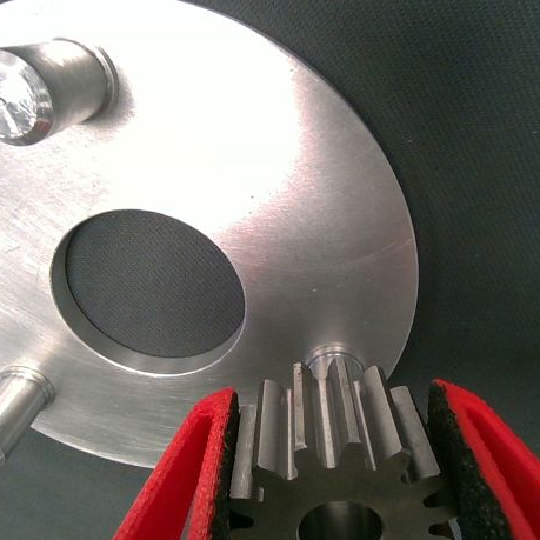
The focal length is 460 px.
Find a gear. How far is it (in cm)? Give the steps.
Pixel: (337, 481)
Opposite edges: (235, 462), (435, 460)
Span in pixels = √((435 - 235)² + (462 - 460)²) = 200 px
Physical span ≈ 3.4 cm
Distance from the camera = focal length · physical span / span in pixels = 460 · 3.4 / 200 = 7.8 cm
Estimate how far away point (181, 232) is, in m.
0.112
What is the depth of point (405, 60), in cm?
9.1
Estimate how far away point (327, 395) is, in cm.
8.4
